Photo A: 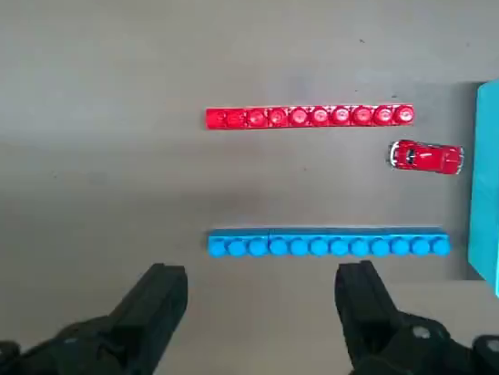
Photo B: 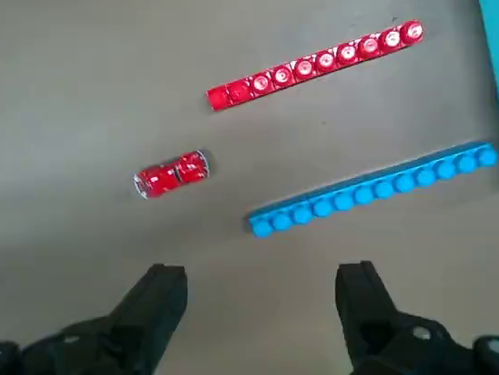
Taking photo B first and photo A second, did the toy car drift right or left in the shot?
right
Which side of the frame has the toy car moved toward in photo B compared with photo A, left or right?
left
